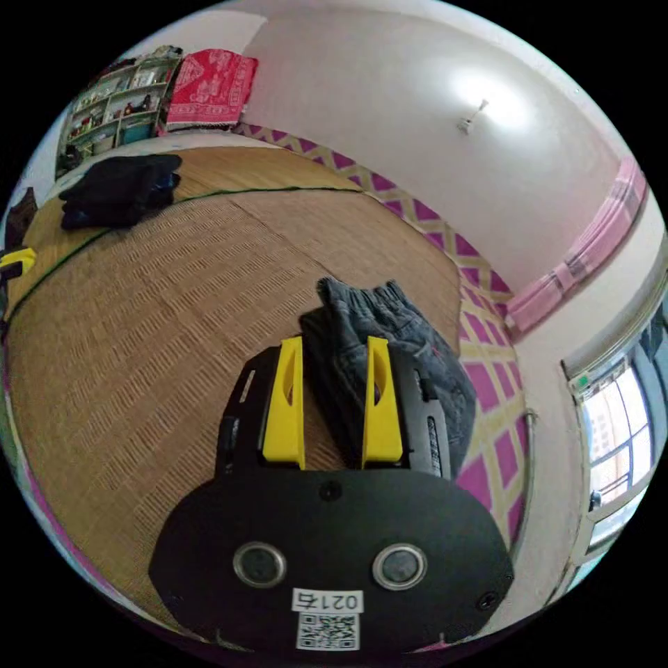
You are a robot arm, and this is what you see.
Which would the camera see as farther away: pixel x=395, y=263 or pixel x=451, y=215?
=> Pixel x=451, y=215.
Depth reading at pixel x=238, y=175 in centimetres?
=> 62.2 centimetres.
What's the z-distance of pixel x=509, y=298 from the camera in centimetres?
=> 133.7 centimetres.
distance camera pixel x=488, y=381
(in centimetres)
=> 61.8 centimetres.
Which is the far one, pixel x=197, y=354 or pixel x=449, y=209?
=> Pixel x=449, y=209.
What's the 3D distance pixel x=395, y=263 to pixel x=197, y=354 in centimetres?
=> 75.6 centimetres.
